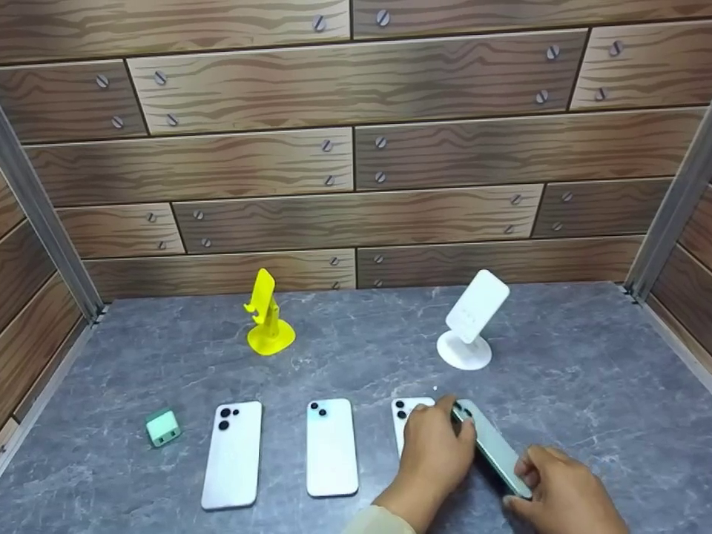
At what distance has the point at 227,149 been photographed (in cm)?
69.4

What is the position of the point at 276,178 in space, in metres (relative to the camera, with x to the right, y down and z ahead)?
(-0.146, -0.162, 0.729)

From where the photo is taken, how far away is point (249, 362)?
73.2 cm

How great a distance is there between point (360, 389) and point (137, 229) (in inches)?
21.06

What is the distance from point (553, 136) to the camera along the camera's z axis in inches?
28.28

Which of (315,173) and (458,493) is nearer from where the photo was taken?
(458,493)

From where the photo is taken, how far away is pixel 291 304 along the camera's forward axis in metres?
0.85

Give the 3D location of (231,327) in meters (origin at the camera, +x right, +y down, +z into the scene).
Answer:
(-0.252, 0.123, 0.801)

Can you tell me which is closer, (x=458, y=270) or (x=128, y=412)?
(x=128, y=412)

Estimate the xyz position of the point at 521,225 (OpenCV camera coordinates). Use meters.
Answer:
(0.326, -0.082, 0.823)

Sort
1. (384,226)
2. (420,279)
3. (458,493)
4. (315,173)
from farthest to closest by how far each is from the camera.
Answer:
(420,279)
(384,226)
(315,173)
(458,493)

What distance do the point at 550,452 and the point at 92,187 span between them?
2.785 ft

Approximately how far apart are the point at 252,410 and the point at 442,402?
0.30 metres

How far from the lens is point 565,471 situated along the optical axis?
1.556 ft

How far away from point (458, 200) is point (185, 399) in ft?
2.01

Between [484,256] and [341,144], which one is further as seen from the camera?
[484,256]

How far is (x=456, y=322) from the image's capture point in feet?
2.35

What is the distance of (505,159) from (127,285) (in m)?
0.81

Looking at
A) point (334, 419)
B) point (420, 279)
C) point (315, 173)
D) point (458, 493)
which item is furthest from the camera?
point (420, 279)

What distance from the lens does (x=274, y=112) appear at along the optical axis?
2.165ft

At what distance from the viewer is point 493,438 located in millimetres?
596

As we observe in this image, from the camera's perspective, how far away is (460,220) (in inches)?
32.02

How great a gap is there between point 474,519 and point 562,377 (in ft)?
0.97
